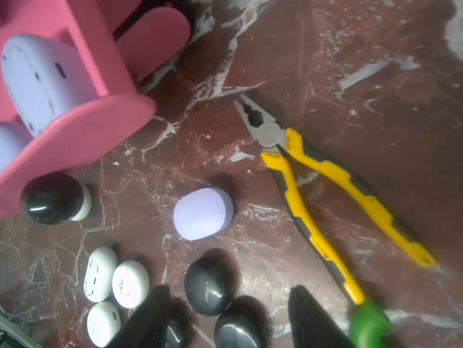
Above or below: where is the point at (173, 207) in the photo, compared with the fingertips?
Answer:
above
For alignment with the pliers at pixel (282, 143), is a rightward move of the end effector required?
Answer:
yes
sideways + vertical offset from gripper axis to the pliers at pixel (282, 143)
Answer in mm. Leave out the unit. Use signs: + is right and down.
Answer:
44, -36
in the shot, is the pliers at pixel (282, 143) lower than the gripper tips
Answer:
no
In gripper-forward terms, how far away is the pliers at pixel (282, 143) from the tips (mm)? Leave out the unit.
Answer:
100
